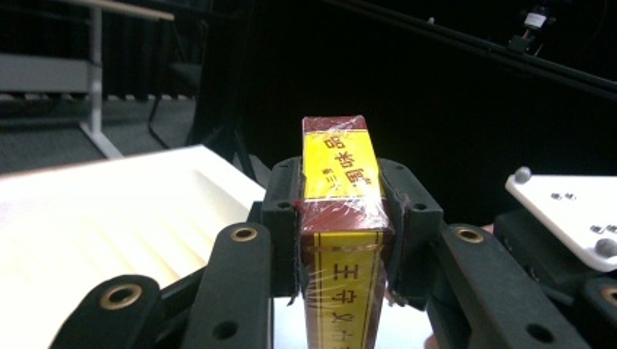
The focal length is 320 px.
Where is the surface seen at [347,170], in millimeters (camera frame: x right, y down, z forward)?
(10, -1, 86)

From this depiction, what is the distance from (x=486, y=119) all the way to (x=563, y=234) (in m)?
0.956

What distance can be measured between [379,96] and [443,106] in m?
0.227

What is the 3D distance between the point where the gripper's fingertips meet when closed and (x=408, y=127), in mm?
1068

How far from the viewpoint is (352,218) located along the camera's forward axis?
0.236 ft

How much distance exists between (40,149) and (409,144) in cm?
166.9

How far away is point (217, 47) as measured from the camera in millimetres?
1362

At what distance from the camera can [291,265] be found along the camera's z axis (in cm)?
7.4

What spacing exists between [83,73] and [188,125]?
2.424ft

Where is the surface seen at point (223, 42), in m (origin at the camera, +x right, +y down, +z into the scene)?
(-0.368, -0.571, 1.360)

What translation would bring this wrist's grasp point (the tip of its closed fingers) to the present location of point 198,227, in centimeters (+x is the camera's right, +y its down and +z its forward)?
(-12.6, 4.8, 22.1)

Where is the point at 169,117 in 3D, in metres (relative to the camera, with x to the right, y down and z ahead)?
(-0.987, -0.412, 2.237)

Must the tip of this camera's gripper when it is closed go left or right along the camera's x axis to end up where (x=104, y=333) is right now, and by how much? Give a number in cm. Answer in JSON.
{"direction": "left", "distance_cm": 4.1}

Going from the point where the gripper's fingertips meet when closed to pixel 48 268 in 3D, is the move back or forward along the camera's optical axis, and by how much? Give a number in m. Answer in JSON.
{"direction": "forward", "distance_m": 0.130}

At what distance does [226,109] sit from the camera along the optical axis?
1514mm

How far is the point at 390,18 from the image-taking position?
1.064 m

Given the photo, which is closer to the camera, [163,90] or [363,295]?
[363,295]

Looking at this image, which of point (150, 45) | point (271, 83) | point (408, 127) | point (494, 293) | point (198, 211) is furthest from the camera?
point (150, 45)

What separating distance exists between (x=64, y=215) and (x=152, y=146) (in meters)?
1.704

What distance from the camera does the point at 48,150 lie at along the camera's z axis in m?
1.497

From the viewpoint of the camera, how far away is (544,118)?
880mm

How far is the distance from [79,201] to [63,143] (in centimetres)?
164.3

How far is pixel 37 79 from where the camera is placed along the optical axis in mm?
1418

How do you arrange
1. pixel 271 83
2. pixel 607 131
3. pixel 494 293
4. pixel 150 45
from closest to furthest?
pixel 494 293
pixel 607 131
pixel 271 83
pixel 150 45

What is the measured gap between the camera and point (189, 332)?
46 millimetres

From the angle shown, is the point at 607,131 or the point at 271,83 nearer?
the point at 607,131
